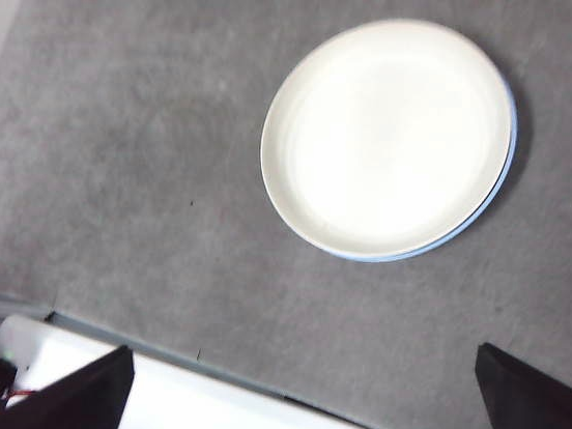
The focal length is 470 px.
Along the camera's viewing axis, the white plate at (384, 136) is 40.5 cm out.
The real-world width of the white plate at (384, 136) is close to 20.4 cm.
